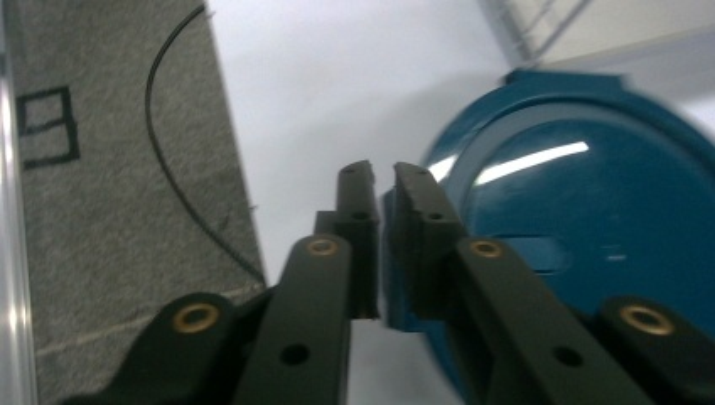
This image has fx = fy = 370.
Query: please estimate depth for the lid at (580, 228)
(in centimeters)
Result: 13.4cm
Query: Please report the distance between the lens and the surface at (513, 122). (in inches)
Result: 5.7in
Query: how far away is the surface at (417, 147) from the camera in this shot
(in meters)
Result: 0.207m
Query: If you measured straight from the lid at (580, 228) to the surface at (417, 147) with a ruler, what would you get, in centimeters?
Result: 9.7cm
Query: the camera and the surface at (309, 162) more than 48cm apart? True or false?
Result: False
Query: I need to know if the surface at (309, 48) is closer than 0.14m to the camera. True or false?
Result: False
